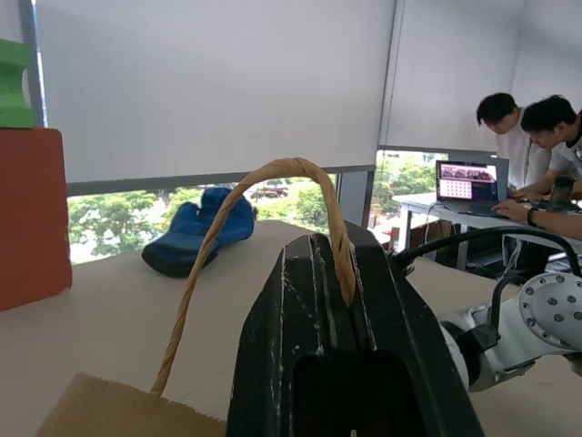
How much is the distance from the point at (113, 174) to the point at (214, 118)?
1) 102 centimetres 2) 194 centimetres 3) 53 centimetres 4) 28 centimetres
4)

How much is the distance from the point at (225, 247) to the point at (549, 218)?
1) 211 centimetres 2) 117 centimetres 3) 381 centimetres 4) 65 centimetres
2)

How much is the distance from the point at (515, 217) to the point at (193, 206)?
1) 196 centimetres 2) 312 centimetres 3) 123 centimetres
3)

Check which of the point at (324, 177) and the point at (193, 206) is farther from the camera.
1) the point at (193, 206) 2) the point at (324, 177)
1)

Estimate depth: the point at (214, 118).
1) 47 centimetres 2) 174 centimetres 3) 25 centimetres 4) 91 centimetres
4)

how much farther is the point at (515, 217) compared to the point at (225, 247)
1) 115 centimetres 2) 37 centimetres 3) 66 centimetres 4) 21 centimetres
3)

